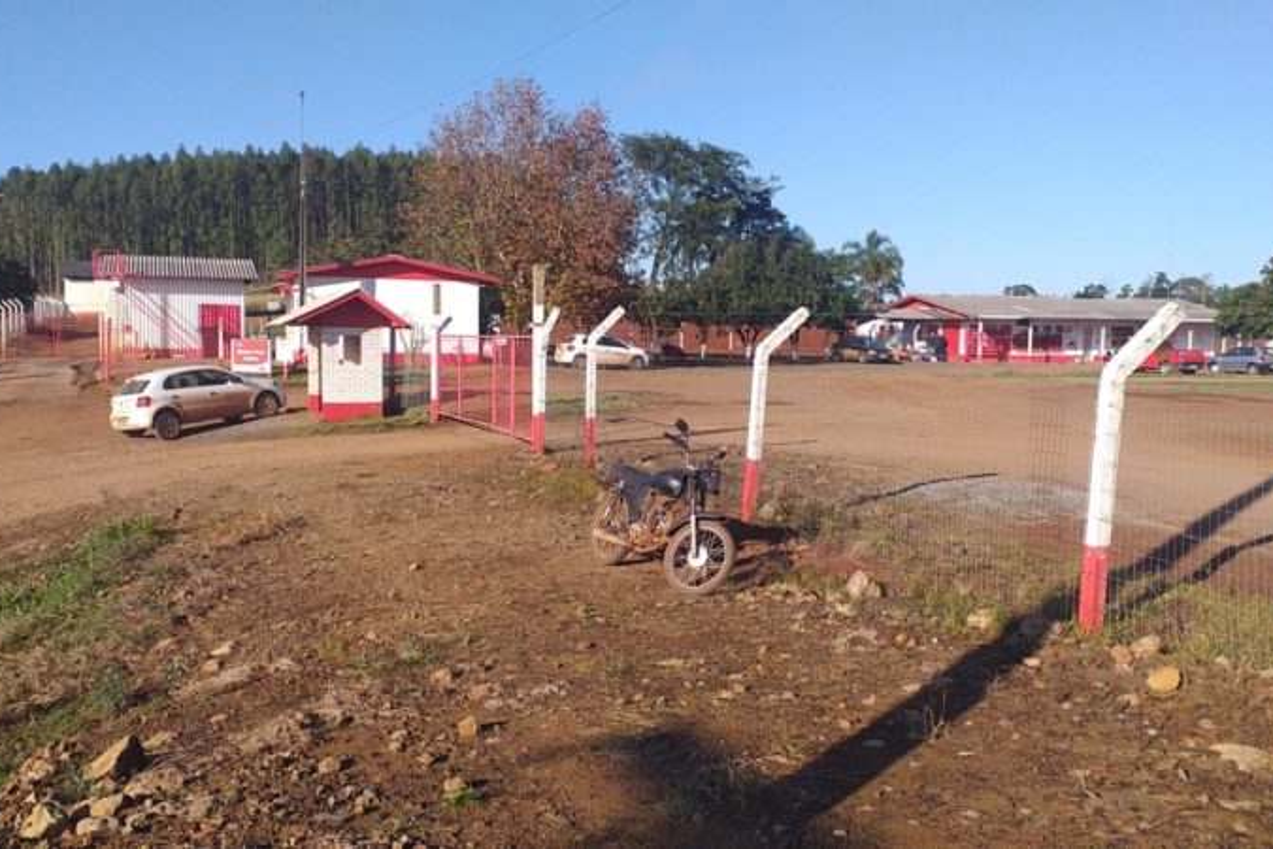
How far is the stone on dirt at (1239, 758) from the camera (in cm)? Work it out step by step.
Edge pixels: (1210, 746), (1267, 765)
Real size ≈ 26.0 cm
Size in the image = √((1267 - 1210)² + (765 - 746)²) = 60 px
Focal length ≈ 1170 px
Distance from the camera = focal length × real size / size in the image = 1170 × 26.0 / 60 = 507.0 cm
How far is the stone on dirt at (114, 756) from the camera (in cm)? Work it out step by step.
Edge pixels: (83, 779), (142, 744)
Real size ≈ 33.9 cm
Size in the image = √((142 - 83)² + (779 - 744)²) = 69 px
Distance from the camera = focal length × real size / size in the image = 1170 × 33.9 / 69 = 574.8 cm
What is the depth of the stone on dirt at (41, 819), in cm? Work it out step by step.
Edge pixels: (21, 822), (62, 822)
Real size ≈ 18.1 cm
Size in the image = 62 - 21 = 41 px
Distance from the camera = focal length × real size / size in the image = 1170 × 18.1 / 41 = 516.5 cm
